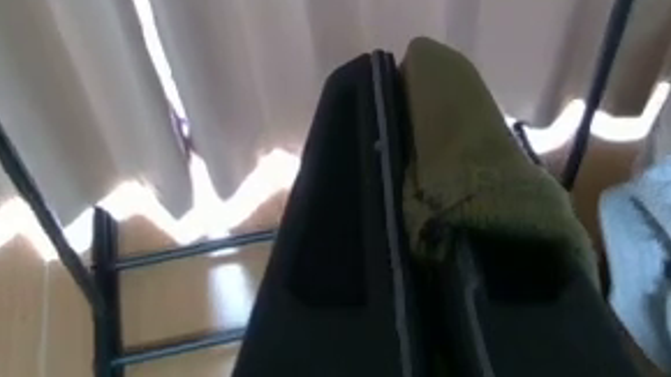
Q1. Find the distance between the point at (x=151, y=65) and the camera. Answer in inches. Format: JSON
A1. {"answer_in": 41.2}

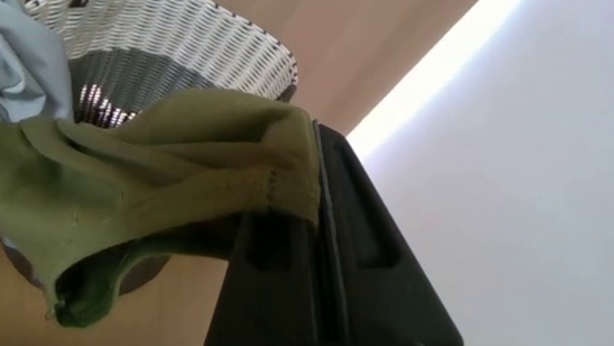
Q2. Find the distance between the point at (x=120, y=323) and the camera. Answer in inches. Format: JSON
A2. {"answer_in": 30.4}

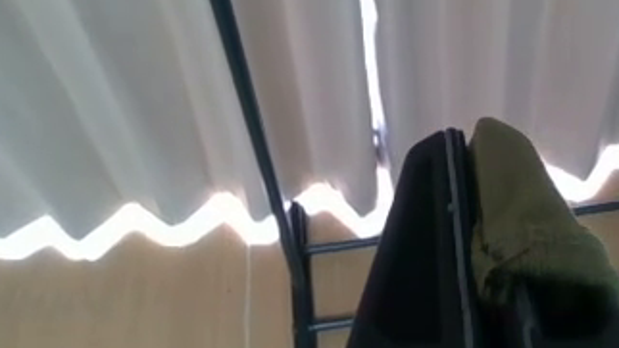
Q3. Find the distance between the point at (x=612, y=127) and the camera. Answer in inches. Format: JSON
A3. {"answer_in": 46.8}

